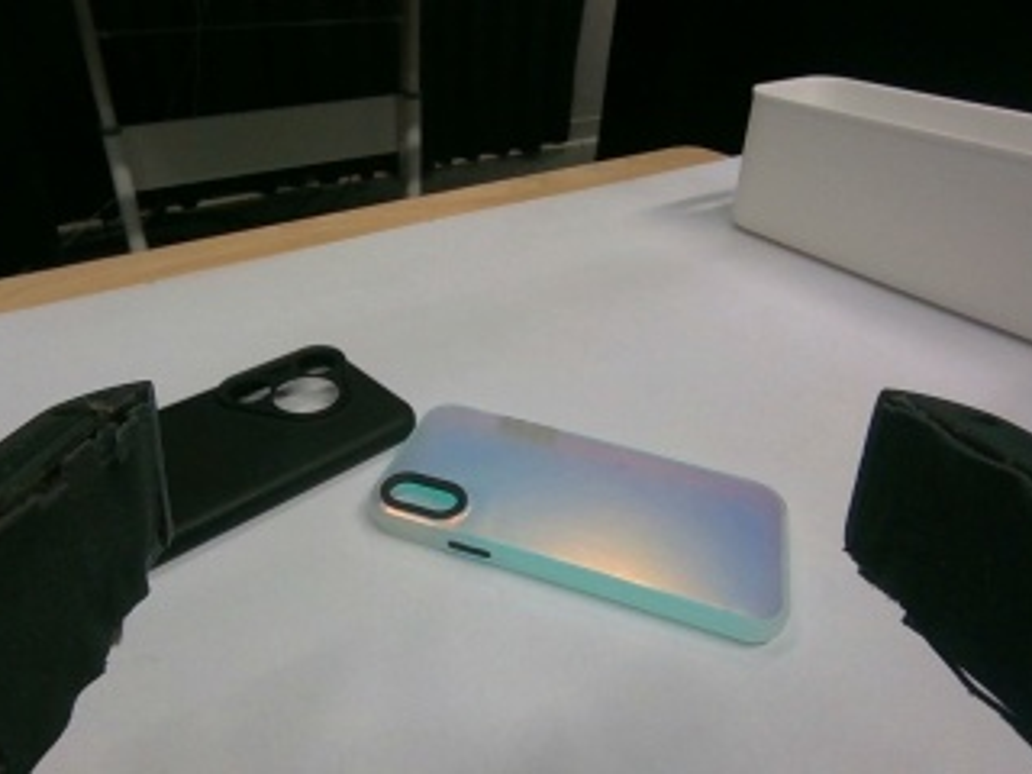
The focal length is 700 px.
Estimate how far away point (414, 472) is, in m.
0.267
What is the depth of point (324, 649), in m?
0.212
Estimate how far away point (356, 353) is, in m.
0.353
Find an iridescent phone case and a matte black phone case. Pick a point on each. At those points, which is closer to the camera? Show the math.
Iridescent phone case: at (588, 517), depth ~ 25.3 cm
Matte black phone case: at (282, 427), depth ~ 28.7 cm
Comparison: 25.3 < 28.7
Answer: iridescent phone case
